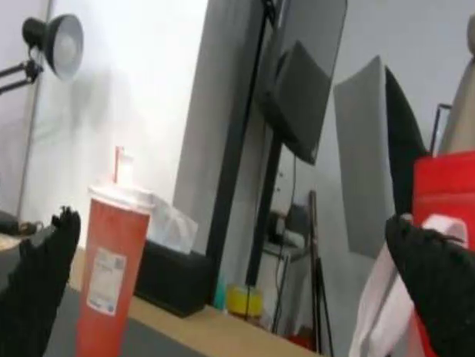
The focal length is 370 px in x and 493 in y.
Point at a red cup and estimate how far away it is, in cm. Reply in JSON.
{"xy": [119, 209], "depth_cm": 45.5}
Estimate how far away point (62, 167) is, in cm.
114.1
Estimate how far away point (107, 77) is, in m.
1.078
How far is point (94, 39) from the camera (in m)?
1.098
